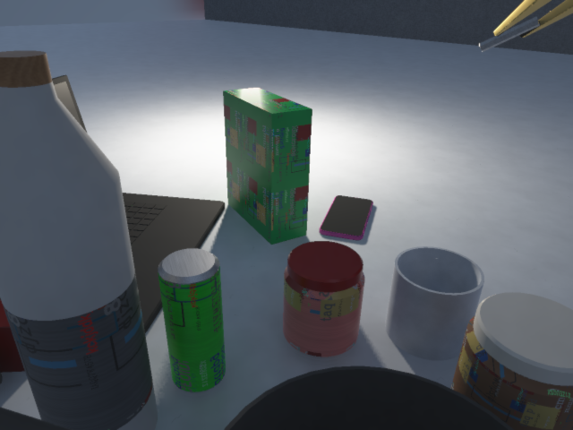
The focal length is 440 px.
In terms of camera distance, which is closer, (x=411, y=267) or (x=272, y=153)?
(x=411, y=267)

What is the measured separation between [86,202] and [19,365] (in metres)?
0.277

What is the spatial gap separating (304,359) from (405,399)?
17.1cm

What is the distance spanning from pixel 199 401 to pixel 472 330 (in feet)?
0.830

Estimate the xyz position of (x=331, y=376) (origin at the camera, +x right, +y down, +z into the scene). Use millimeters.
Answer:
(31, 111, 306)

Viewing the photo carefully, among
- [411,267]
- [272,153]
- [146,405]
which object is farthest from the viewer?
[272,153]

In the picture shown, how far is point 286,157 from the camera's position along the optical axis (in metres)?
0.623

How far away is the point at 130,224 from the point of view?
0.697 m

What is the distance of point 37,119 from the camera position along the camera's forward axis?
253mm

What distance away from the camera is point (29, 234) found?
255mm

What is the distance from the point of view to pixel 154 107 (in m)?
1.432

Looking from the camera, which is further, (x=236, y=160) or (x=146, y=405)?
(x=236, y=160)

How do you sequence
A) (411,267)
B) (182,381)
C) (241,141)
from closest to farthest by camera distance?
(182,381), (411,267), (241,141)

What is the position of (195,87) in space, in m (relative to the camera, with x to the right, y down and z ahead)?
(-0.354, -0.496, 1.727)

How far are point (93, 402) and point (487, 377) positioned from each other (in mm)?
280

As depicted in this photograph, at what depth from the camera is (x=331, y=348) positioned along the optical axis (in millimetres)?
459

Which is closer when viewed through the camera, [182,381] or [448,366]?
[182,381]

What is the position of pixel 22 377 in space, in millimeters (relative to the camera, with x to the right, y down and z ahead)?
(-260, 160, 438)

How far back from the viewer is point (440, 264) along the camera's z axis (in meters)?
0.515

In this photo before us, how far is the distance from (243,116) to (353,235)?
245mm

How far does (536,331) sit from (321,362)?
221 millimetres

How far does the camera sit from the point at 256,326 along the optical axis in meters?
0.511

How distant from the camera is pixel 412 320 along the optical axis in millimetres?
460
